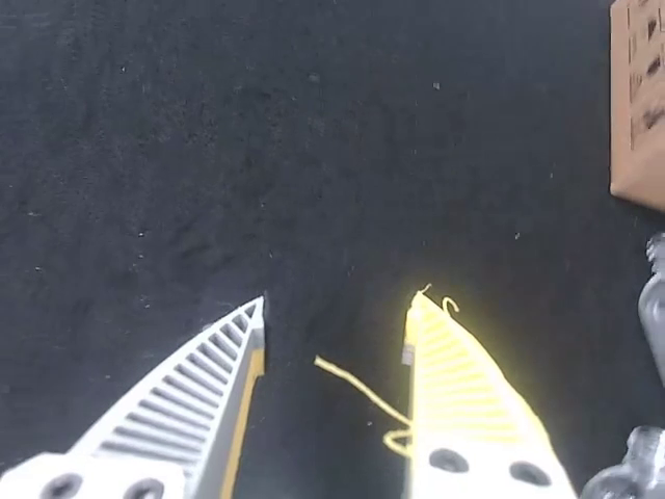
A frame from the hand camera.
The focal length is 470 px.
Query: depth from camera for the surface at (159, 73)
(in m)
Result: The camera is 0.251 m from the surface at (159, 73).
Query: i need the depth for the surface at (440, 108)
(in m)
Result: I'd say 0.265 m.
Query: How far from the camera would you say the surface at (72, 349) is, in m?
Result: Around 0.179 m.
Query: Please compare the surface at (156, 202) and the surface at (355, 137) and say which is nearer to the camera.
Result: I'd say the surface at (156, 202).
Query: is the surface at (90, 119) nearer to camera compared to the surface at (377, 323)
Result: No
